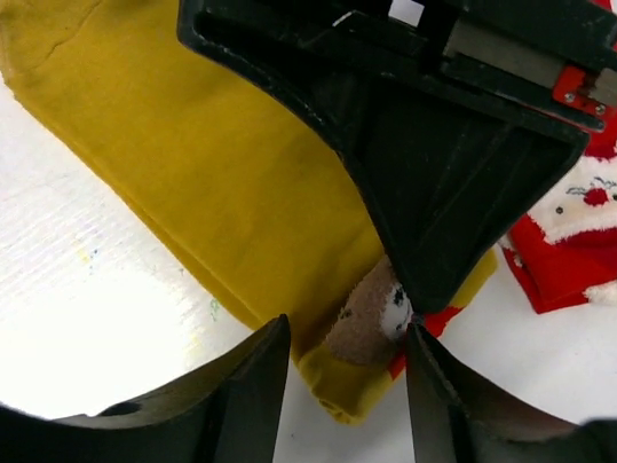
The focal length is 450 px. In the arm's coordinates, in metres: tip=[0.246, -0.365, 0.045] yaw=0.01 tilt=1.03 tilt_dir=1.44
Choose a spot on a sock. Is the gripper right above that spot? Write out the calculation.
Sock: pixel (599, 241)
Where the gripper would land: (346, 331)
Gap right in the image: about 0.116 m
Gap up in the image: about 0.042 m
Image right, in the arm's axes = (cos(yaw), sin(yaw)) = (cos(0.01), sin(0.01)) = (1.000, 0.010)
Image up, in the arm's axes = (-sin(yaw), cos(yaw)) = (-0.010, 1.000)
Move = gap right * image right + gap up * image up = 0.116 * (1.000, 0.010) + 0.042 * (-0.010, 1.000) = (0.116, 0.043) m
Goal = tip + move = (0.246, -0.365) + (0.116, 0.043) = (0.362, -0.322) m
Distance to move = sqrt(0.116^2 + 0.043^2) = 0.124 m
Lined up (within 0.02 m)? 0.124 >= 0.02, so no
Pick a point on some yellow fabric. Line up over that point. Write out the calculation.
Yellow fabric: pixel (255, 205)
Where the gripper would land: (346, 331)
Gap right in the image: about -0.032 m
Gap up in the image: about 0.047 m
Image right, in the arm's axes = (cos(yaw), sin(yaw)) = (cos(0.01), sin(0.01)) = (1.000, 0.010)
Image up, in the arm's axes = (-sin(yaw), cos(yaw)) = (-0.010, 1.000)
Move = gap right * image right + gap up * image up = -0.032 * (1.000, 0.010) + 0.047 * (-0.010, 1.000) = (-0.032, 0.047) m
Goal = tip + move = (0.246, -0.365) + (-0.032, 0.047) = (0.214, -0.318) m
Distance to move = sqrt((-0.032)^2 + 0.047^2) = 0.057 m
Lined up to begin with (within 0.02 m)? 0.057 >= 0.02, so no
